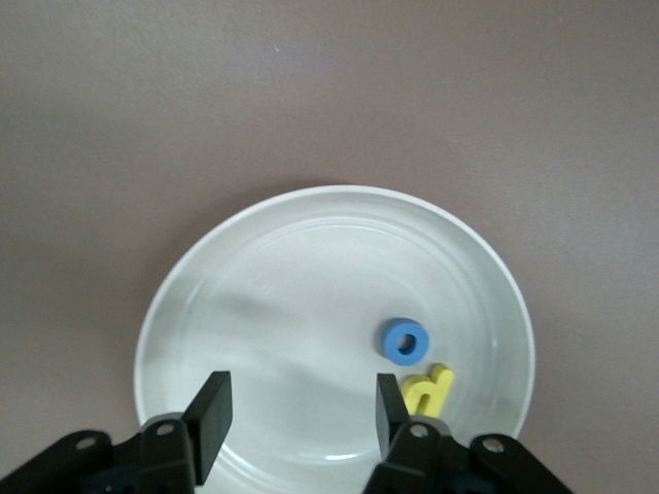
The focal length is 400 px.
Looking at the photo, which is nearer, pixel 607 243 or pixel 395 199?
pixel 395 199

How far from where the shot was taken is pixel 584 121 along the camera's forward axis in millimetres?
208

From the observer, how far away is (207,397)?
0.134 meters

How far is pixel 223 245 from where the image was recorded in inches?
7.29

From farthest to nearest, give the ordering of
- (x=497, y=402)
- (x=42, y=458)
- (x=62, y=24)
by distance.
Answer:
(x=497, y=402) → (x=62, y=24) → (x=42, y=458)

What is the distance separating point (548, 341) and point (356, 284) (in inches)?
4.72

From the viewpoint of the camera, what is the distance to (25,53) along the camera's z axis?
0.597 ft

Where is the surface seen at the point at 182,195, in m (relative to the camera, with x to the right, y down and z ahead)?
(-0.075, -0.027, 0.199)

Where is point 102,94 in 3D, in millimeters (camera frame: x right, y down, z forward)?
(-109, -74, 188)

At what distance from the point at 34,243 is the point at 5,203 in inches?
0.90

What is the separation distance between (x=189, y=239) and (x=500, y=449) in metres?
0.164

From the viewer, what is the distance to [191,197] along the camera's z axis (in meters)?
0.199

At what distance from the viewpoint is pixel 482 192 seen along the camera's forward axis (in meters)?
0.211

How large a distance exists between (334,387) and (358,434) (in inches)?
1.34

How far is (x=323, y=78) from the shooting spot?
0.194 metres

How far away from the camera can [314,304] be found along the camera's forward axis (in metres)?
0.209

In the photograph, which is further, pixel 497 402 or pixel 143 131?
pixel 497 402
